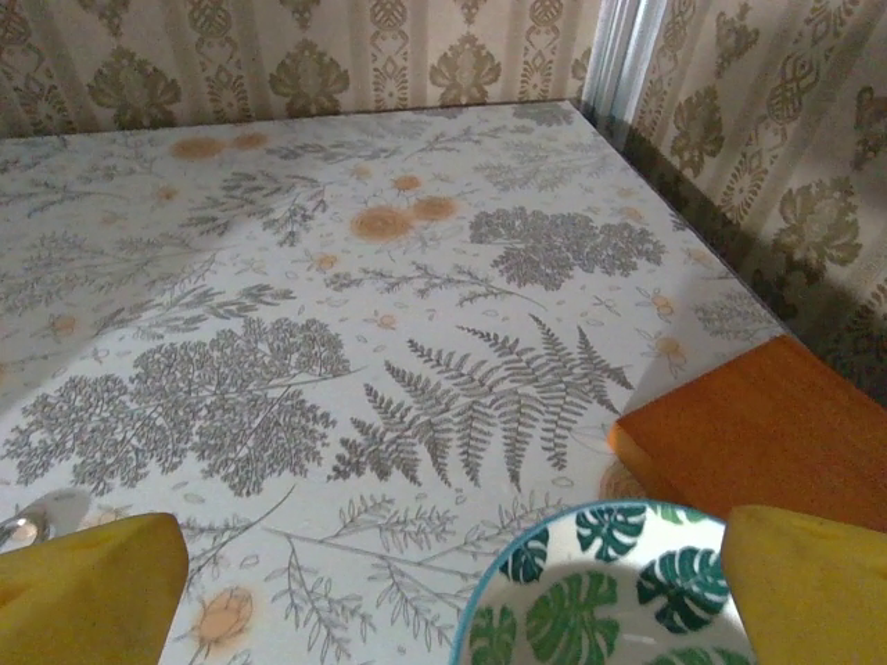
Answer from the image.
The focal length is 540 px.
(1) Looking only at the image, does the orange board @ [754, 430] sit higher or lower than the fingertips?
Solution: In the image, the orange board @ [754, 430] appears higher than the fingertips.
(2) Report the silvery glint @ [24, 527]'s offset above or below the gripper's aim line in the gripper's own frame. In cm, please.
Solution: The TCP, moving up or down in the gripper's frame to center on the silvery glint @ [24, 527], needs to go 8.9 cm down.
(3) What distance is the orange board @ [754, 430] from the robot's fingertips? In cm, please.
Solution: 20.0 cm away.
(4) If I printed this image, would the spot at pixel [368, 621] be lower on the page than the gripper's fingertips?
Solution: Yes.
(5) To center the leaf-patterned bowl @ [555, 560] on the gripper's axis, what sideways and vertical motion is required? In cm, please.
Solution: It's 3.4 cm to the right and 6.7 cm down in the gripper's frame.
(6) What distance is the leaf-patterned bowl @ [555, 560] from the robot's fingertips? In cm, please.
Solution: 9.3 cm away.
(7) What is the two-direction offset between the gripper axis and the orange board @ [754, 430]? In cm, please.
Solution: The in-plane displacement from the gripper axis to the orange board @ [754, 430] amounts to 13.7 cm to the right and 6.9 cm down.
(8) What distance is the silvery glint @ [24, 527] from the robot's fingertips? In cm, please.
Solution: 21.3 cm away.
